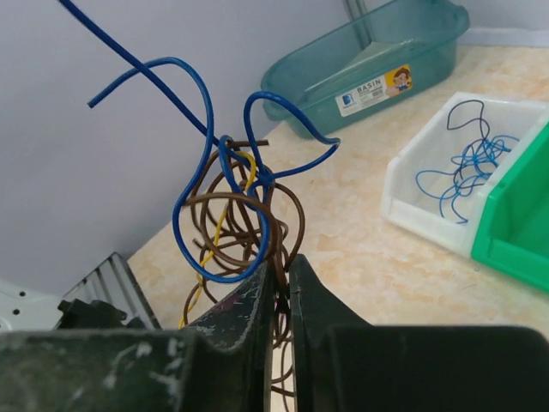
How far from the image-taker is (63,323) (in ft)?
1.283

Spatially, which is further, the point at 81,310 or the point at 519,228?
the point at 81,310

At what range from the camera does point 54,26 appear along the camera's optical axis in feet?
1.865

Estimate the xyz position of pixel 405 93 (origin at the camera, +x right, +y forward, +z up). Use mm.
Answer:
(219, 609, 189)

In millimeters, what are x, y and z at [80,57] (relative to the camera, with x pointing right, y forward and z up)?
(-305, 598, 234)

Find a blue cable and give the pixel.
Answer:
(194,182)

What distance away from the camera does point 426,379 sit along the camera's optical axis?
30 mm

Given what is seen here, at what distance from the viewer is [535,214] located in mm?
376

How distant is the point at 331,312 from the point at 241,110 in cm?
73.0

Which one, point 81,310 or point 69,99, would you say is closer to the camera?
point 81,310

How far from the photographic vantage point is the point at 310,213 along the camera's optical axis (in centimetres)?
55.3

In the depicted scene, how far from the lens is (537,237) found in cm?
36.1

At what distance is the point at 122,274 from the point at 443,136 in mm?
571

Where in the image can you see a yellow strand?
[224, 213]

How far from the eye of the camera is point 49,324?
1.256ft

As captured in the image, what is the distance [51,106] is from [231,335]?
654 millimetres

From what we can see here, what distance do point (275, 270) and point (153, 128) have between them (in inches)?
24.61

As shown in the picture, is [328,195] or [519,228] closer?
[519,228]

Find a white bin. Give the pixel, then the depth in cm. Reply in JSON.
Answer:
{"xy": [412, 184], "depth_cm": 44.2}

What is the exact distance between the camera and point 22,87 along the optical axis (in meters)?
0.573
